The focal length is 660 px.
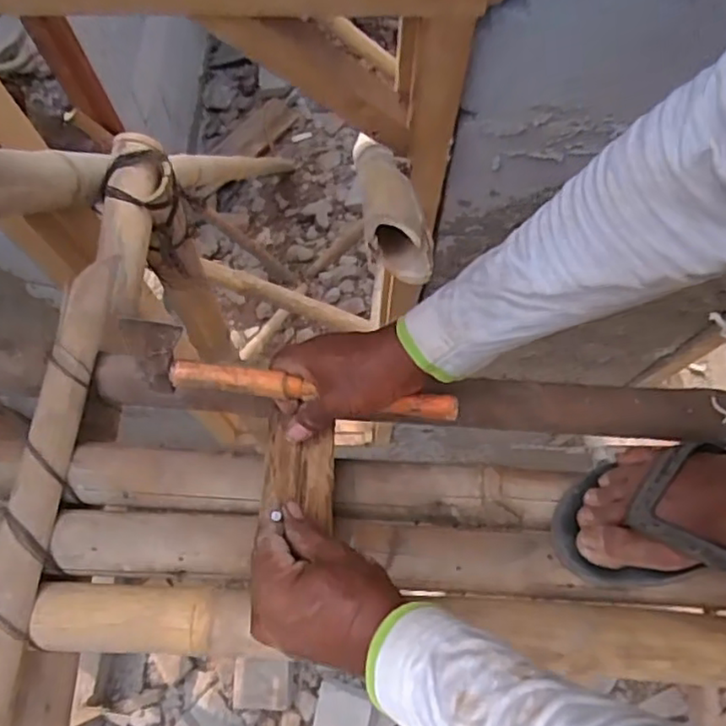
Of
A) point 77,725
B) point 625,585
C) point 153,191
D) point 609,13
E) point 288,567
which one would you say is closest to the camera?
point 288,567

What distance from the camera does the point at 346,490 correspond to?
577 mm

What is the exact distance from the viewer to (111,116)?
88.07 inches

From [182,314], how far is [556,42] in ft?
2.65

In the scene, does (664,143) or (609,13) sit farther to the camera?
(609,13)

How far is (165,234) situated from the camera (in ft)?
2.62

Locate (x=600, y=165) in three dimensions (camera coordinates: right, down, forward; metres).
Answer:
(0.138, -0.114, 0.380)

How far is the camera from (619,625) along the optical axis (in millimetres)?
525

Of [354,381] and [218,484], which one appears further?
[218,484]

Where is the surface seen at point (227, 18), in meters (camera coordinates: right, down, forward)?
(-0.095, -0.242, 0.461)

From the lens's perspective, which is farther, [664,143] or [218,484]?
[218,484]

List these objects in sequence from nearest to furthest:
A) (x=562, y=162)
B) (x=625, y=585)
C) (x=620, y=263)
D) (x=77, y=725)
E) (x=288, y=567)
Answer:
(x=620, y=263) < (x=288, y=567) < (x=625, y=585) < (x=562, y=162) < (x=77, y=725)

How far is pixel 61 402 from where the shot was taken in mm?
584

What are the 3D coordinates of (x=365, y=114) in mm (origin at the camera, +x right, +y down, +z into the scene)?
(3, -213, 562)

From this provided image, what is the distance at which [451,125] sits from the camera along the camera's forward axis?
0.58 metres

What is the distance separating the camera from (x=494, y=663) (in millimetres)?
340

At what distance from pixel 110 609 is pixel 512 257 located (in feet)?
1.38

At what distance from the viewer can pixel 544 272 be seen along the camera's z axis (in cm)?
40.2

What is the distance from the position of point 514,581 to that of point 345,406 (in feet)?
0.67

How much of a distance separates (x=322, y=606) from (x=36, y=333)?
3.070ft

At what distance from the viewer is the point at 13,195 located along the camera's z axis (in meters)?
0.58

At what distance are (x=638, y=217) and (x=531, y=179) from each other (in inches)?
12.74

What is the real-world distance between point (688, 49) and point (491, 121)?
159 mm
